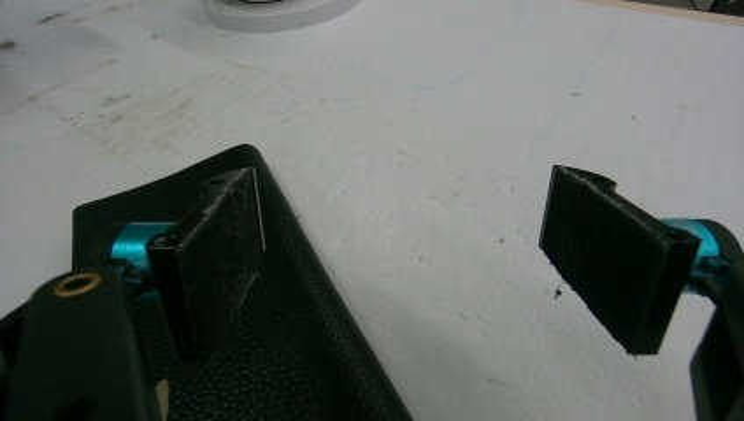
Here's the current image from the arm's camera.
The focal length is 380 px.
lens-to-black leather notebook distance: 127 millimetres
